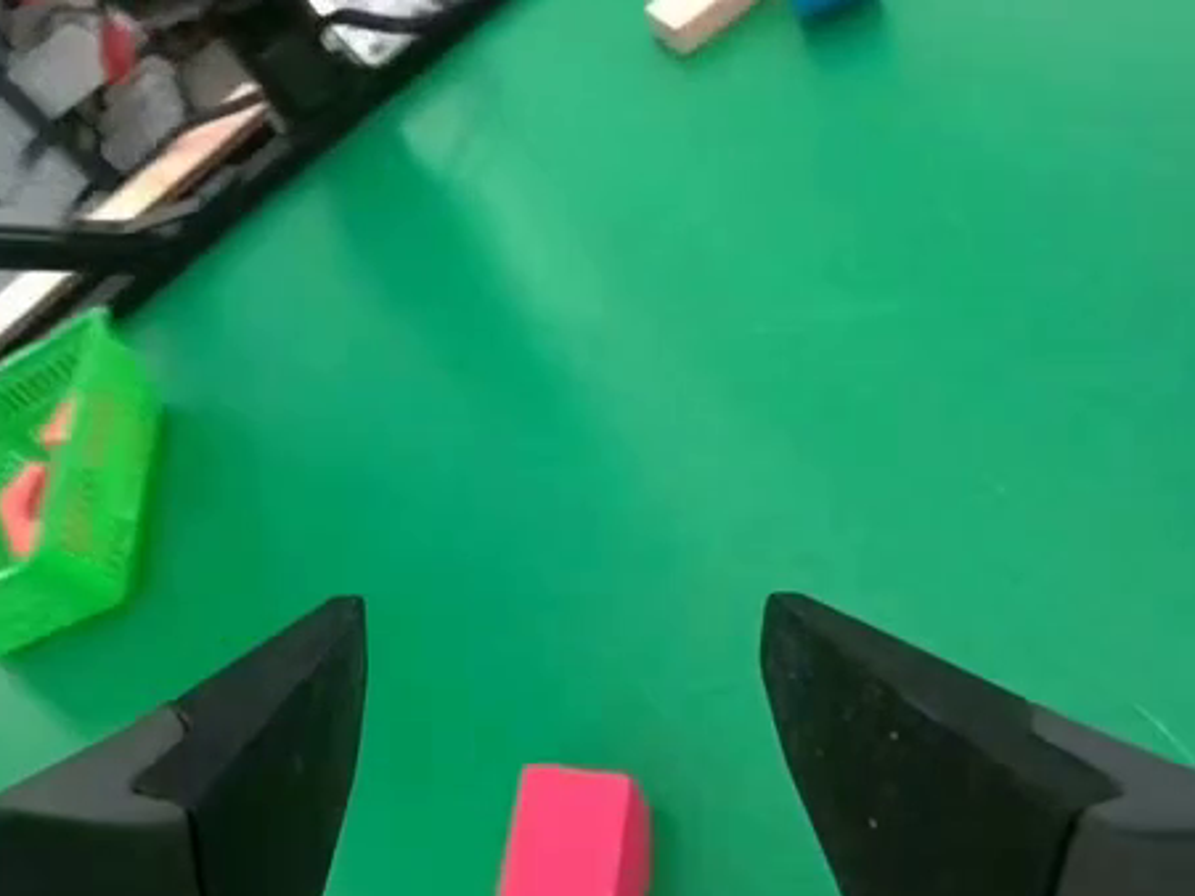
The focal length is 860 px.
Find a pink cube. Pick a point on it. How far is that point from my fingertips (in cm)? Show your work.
Where the fingertips would meet: at (561, 629), depth ≈ 10.9 cm
Pink cube: at (573, 854), depth ≈ 20.0 cm
Ahead = object depth - fingertip depth = 20.0 - 10.9 = 9.1 cm
Right of the fingertips ≈ 1.2 cm
Down from the fingertips ≈ 6.9 cm
Straight-line distance = sqrt(ahead^2 + right^2 + down^2) = sqrt(9.1^2 + 1.2^2 + 6.9^2) = 11.5 cm
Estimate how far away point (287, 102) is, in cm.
48.4
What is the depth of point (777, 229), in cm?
29.8
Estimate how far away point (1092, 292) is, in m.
0.229
